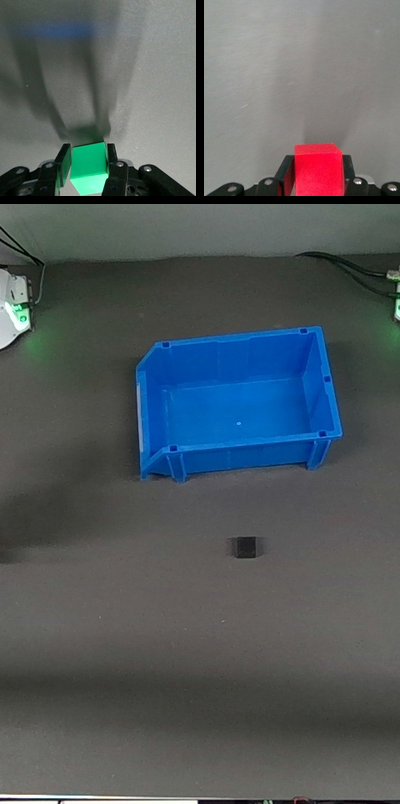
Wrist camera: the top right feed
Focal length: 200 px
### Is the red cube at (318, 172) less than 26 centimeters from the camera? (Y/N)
Y

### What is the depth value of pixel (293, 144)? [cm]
19.7 centimeters

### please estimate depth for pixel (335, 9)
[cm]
20.8 centimeters

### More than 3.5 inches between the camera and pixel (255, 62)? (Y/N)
Y

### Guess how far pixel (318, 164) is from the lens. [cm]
14.8 centimeters

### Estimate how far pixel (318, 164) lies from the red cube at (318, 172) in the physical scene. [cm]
0.6 centimeters

